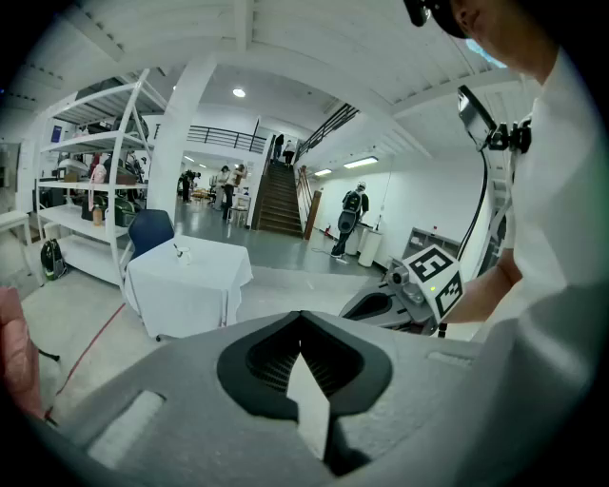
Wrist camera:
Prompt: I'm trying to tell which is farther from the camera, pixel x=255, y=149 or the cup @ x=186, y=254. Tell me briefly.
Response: Ranking pixel x=255, y=149 and the cup @ x=186, y=254 by depth, the farther comes out as pixel x=255, y=149.

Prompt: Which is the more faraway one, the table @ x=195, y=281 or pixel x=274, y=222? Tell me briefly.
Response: Seen from the camera, of the table @ x=195, y=281 and pixel x=274, y=222 the further one is pixel x=274, y=222.

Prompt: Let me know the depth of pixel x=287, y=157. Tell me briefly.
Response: Looking through the camera, pixel x=287, y=157 is about 17.7ft away.

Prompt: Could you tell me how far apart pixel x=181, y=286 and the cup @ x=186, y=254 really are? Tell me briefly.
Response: The segment joining pixel x=181, y=286 and the cup @ x=186, y=254 has a length of 0.6ft.

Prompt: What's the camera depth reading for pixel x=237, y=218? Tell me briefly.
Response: From the lens, pixel x=237, y=218 is about 10.9ft away.

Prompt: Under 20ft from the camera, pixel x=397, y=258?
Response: Yes

